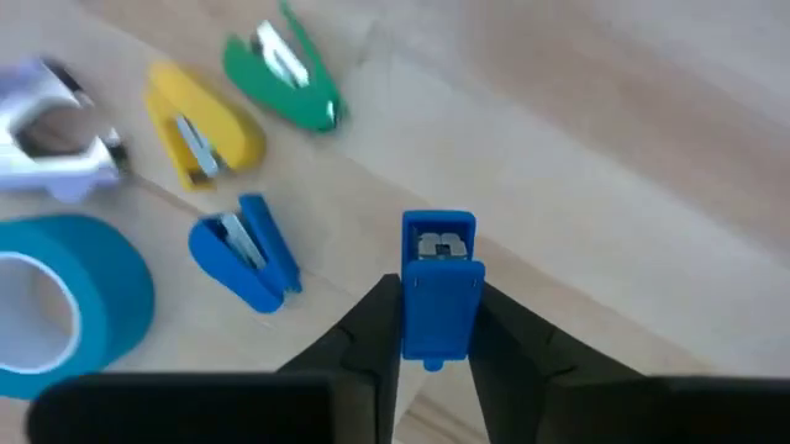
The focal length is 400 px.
Which direction should the gripper move sideways to line up with the blue tape roll seen at (69, 246)?
left
which way to slide the purple staple remover seen at (40, 88) so it lines up with the gripper, left or right in the photo?
right
Measured against the smaller blue stapler seen at (240, 252), does the blue tape roll seen at (69, 246) sit left or right in the frame?
left
Take the blue tape roll seen at (69, 246) as the reference point: in the frame, is the yellow stapler seen at (212, 137) up or down from it?
up
From the camera's view, does the blue tape roll seen at (69, 246) sit to the right or to the left of the yellow stapler seen at (212, 137)?
left
